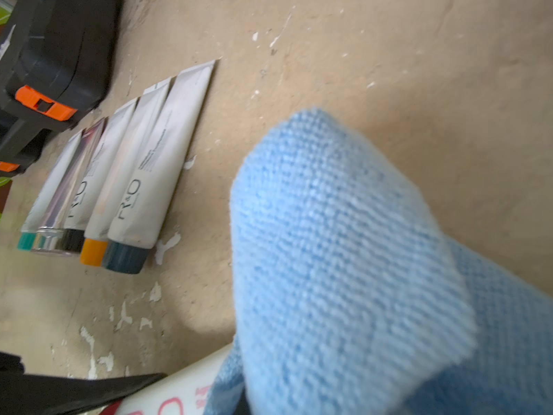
Question: What's the camera's distance to the spot at pixel 529,51 in cm? Round it.
Answer: 9

Question: Looking at this photo, is the spot at pixel 406,90 or the spot at pixel 124,184 farther from where the picture was taken?
Answer: spot at pixel 124,184

Question: Estimate depth: the spot at pixel 280,118. Report lengths in cm. Round it.
Answer: 15

Question: Compute the depth of the spot at pixel 268,105 in camera coordinates. Report lengths in cm. Round it.
Answer: 16

Question: Distance of the spot at pixel 96,24 from the lens in cm? Round it.
Answer: 30

Question: How much is the distance from the spot at pixel 280,118 to the spot at pixel 406,90 in cm? Round it.
Answer: 7

